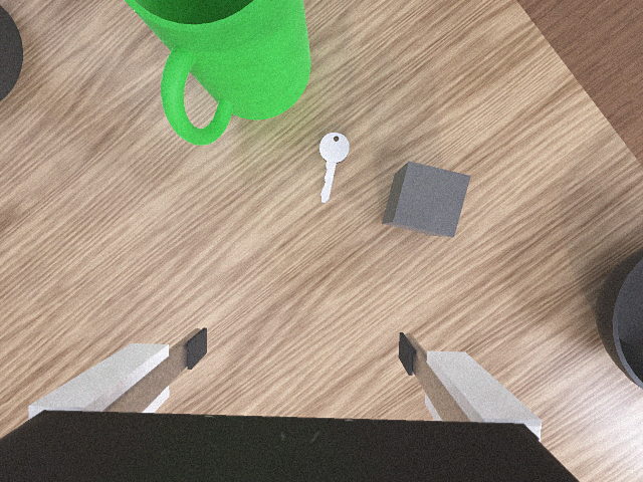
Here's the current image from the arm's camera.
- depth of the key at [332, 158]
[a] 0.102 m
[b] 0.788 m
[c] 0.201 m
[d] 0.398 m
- c
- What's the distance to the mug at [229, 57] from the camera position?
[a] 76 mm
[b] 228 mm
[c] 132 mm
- c
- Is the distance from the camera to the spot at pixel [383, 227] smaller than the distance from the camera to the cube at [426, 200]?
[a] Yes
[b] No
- b
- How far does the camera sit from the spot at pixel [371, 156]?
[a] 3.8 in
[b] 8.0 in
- b
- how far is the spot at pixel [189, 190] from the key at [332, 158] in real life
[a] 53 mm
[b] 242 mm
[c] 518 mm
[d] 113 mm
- d
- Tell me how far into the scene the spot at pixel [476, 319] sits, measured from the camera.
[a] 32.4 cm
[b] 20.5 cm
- b
